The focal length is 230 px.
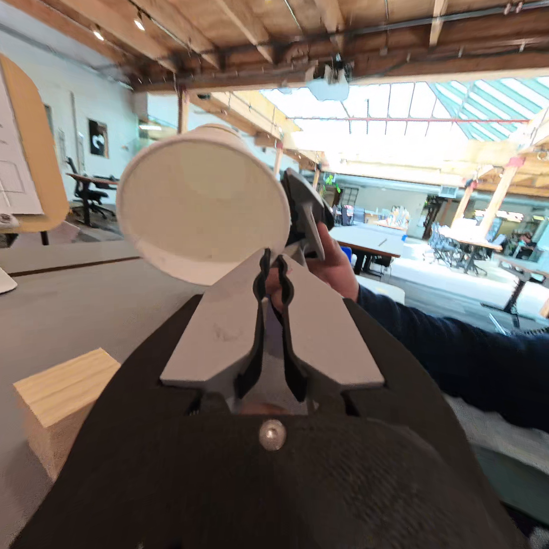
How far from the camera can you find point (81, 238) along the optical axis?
10.331ft

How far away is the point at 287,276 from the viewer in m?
0.11

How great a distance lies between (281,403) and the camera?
0.23 meters

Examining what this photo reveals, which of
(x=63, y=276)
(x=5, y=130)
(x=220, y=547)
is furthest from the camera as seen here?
(x=63, y=276)

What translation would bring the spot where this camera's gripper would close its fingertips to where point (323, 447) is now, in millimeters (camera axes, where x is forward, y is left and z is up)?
(-105, -10, -50)

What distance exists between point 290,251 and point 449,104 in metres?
6.28

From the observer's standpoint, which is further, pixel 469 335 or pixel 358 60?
pixel 358 60

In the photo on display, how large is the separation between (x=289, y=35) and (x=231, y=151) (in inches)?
208.86

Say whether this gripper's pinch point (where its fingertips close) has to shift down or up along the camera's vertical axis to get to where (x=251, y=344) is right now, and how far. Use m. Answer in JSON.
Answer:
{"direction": "down", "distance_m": 0.037}

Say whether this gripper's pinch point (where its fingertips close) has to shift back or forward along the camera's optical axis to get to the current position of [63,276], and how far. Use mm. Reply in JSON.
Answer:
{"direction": "forward", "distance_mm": 255}

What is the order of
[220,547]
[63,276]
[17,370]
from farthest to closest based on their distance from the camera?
[63,276] → [17,370] → [220,547]

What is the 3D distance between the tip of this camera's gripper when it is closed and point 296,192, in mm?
49

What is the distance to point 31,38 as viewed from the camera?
4.26m

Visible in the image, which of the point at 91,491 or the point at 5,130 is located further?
the point at 5,130

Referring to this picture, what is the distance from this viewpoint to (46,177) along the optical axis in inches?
13.14

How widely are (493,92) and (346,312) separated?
20.037 feet

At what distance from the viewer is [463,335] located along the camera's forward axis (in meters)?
0.31

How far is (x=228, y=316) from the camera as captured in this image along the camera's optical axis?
3.36 inches

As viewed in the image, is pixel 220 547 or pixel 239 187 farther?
pixel 239 187

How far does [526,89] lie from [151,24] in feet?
20.71

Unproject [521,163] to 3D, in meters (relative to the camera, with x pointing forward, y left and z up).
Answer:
(4.759, -5.096, 2.283)

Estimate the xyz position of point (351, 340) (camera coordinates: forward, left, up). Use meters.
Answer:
(0.076, -0.025, -0.022)

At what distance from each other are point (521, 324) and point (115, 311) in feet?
13.41

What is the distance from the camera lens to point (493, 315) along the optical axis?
2.92m

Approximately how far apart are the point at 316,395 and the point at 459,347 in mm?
334

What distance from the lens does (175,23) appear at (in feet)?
12.04

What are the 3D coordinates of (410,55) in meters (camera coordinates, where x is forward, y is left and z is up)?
(3.261, -1.929, 3.095)
